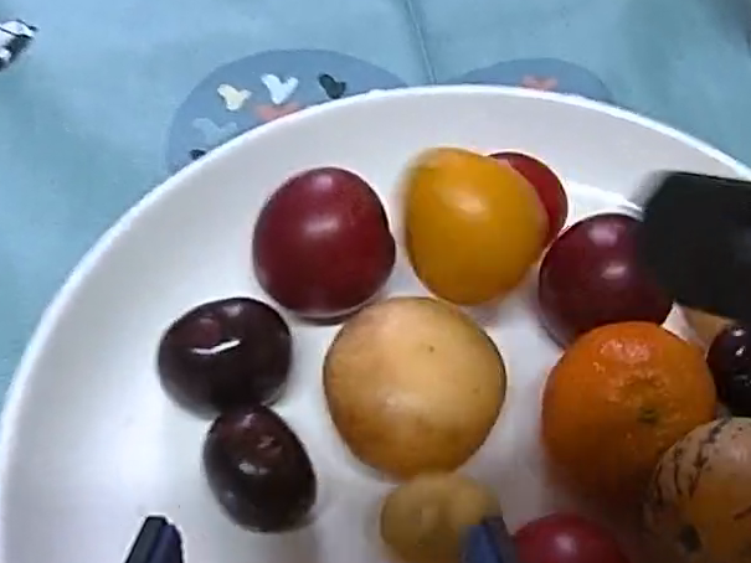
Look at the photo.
Query: Would a gripper entering from the right border of the photo reach the dark mottled fruit at pixel (253, 455) sooner than one entering from the left border?
Result: no
Query: After spinning the image half a turn, is the dark mottled fruit at pixel (253, 455) on the right-hand side?
Result: yes
